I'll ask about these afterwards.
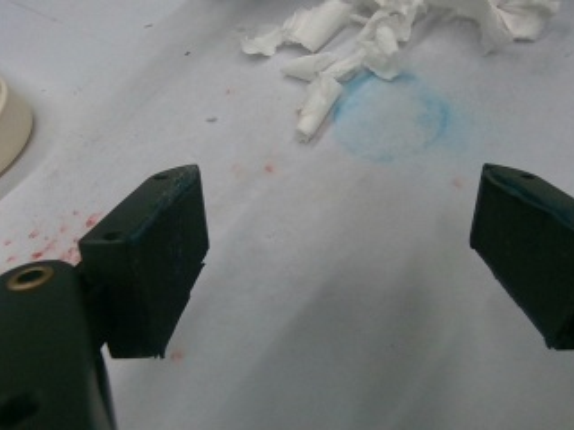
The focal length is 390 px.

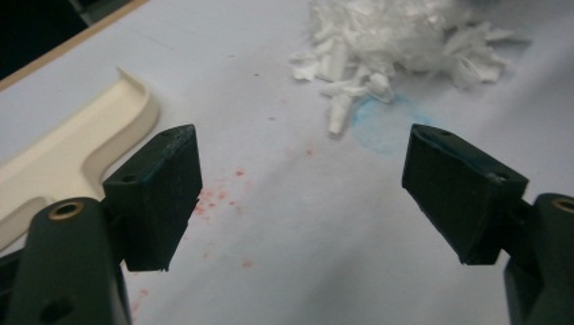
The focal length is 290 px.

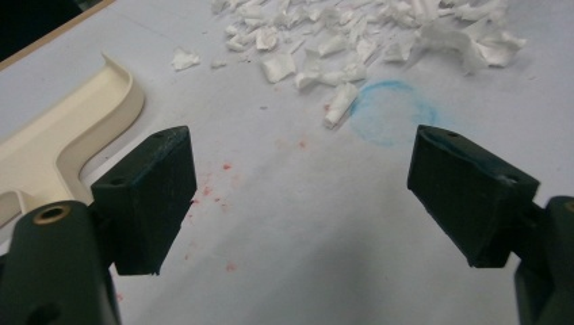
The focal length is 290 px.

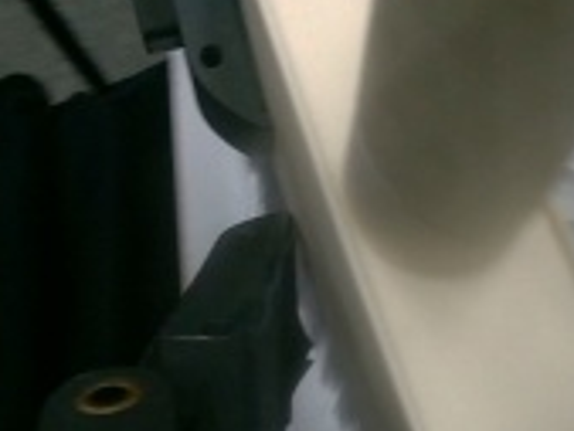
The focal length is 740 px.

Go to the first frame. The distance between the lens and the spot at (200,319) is 13.2 centimeters.
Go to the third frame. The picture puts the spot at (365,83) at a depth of 18.4 centimeters.
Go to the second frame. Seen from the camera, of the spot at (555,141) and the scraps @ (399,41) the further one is the scraps @ (399,41).
